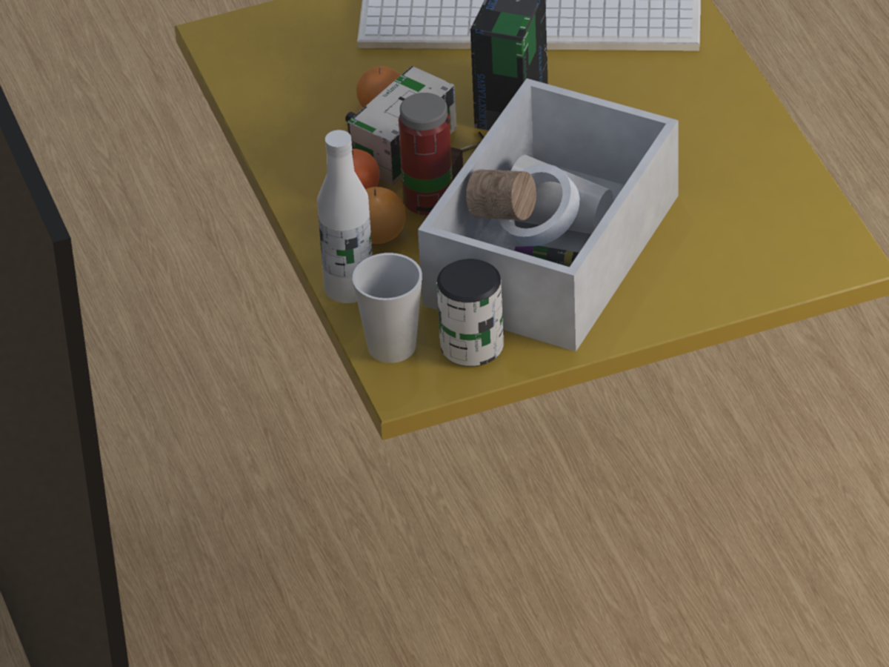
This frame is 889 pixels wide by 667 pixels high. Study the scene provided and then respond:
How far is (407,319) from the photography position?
15.538 ft

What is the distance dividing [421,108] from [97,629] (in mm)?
729

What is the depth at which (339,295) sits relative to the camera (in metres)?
4.856

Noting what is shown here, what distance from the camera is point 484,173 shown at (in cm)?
482.8

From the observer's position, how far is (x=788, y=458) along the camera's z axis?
583.7 centimetres

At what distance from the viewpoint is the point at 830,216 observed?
4940mm

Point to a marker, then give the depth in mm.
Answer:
(548, 253), 4886 mm

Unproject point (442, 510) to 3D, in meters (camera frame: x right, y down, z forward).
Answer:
(-0.003, 0.251, 5.787)

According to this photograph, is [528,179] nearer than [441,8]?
Yes

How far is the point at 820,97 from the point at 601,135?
1.519 meters

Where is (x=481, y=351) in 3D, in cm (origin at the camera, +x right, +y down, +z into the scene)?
(4.3, 2.1, 475.4)

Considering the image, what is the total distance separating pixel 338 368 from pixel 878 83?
1.041m

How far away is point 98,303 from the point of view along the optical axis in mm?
6132

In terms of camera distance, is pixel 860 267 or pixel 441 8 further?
pixel 441 8

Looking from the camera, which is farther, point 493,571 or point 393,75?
point 493,571

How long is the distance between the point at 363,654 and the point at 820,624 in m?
0.627

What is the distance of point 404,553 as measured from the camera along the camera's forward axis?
5.729 metres

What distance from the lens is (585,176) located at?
197.17 inches
